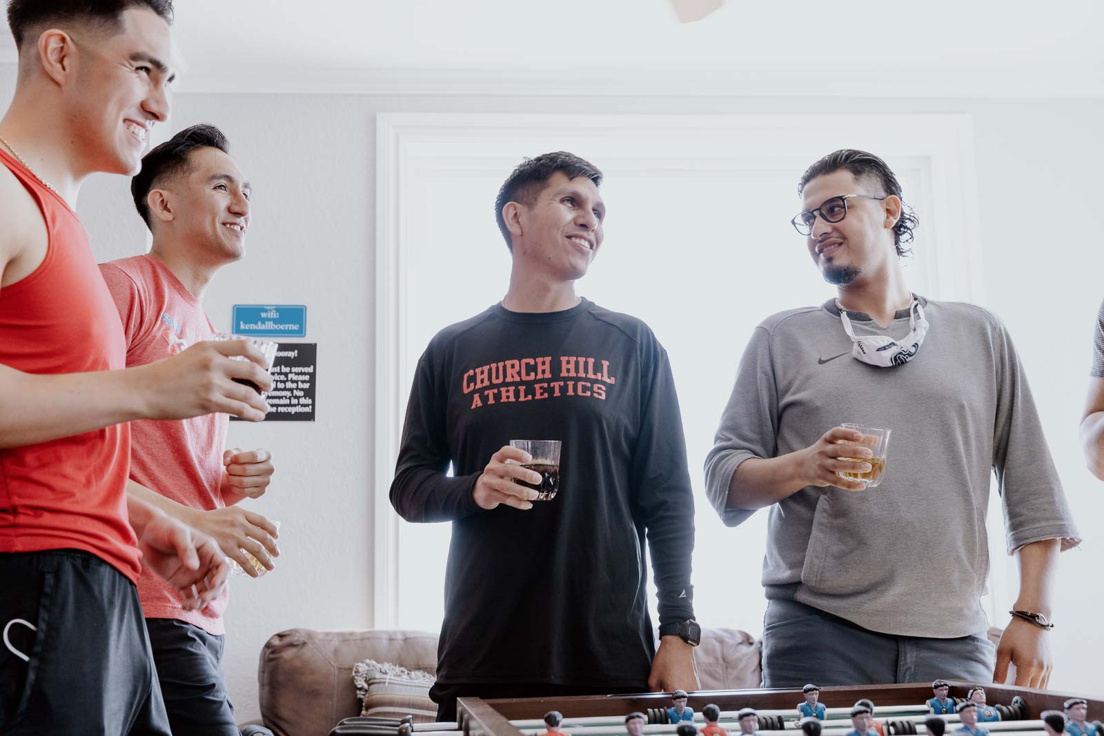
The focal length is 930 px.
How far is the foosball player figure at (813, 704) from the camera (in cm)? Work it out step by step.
Edge pixels: (811, 683), (811, 718)
Actual span ~ 4.8 cm
Span in pixels = 718 - 683 = 35 px
Distance from the camera = focal length * actual span / span in pixels = 930 * 4.8 / 35 = 127.5 cm
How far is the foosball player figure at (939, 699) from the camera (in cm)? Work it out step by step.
Edge pixels: (941, 680), (941, 715)
Actual span ~ 5.0 cm
Span in pixels = 715 - 680 = 35 px
Distance from the camera = focal length * actual span / span in pixels = 930 * 5.0 / 35 = 132.9 cm
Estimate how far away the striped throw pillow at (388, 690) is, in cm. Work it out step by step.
Edge pixels: (351, 674), (433, 683)
Actual span ~ 27.5 cm
Span in pixels = sqrt((433 - 351)**2 + (683 - 674)**2) = 82 px
Distance from the camera = focal length * actual span / span in pixels = 930 * 27.5 / 82 = 311.9 cm
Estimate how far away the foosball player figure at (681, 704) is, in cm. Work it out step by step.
Edge pixels: (679, 689), (679, 723)
Actual span ~ 4.7 cm
Span in pixels = 723 - 689 = 34 px
Distance from the camera = focal length * actual span / span in pixels = 930 * 4.7 / 34 = 128.6 cm
